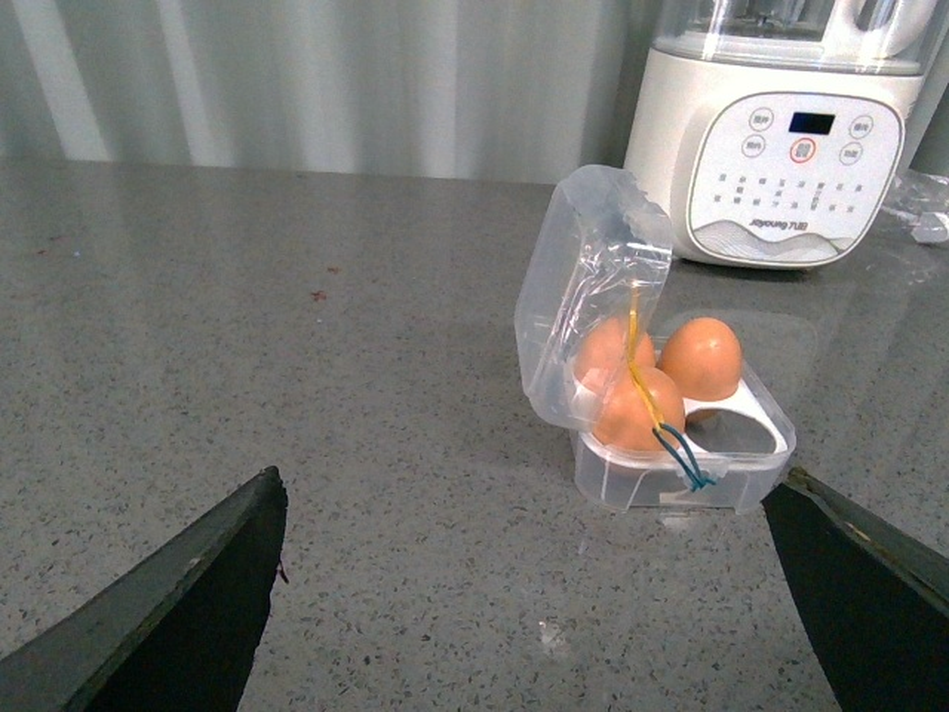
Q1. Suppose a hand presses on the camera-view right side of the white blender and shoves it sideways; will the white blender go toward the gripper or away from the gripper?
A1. Toward the gripper.

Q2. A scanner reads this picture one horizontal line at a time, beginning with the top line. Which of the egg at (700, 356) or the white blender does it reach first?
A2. The white blender.

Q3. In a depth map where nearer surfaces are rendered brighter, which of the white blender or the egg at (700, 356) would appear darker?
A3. The white blender.

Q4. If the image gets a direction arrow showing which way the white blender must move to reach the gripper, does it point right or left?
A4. Left.

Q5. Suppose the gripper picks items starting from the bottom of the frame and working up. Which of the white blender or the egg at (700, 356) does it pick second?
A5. The white blender.

